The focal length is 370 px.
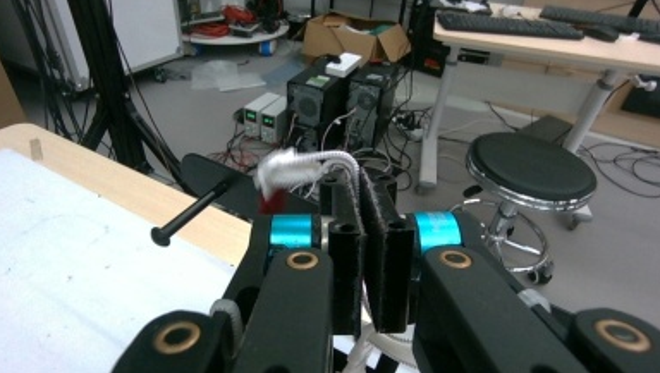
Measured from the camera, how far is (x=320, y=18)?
2.523 metres

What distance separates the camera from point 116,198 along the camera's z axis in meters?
0.452

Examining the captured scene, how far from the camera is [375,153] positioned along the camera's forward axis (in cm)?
169.2

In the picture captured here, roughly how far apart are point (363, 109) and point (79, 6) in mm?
1047

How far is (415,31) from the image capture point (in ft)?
8.012

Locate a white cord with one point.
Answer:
[303,164]

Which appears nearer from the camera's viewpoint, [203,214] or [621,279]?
[203,214]

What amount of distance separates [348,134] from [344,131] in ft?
0.072

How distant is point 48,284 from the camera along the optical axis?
0.327 metres

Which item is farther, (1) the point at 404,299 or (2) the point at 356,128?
(2) the point at 356,128

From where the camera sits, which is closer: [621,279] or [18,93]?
[621,279]

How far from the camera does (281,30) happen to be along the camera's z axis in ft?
9.037

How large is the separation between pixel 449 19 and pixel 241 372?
125.2 centimetres

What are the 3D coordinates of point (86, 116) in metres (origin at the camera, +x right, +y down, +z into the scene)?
(-1.140, -0.331, 1.694)

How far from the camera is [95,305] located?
0.313m

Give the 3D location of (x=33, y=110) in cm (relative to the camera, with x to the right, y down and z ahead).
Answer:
(-145.0, -37.0, 175.3)

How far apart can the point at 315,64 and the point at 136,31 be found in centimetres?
109.0

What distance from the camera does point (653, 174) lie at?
72.72 inches
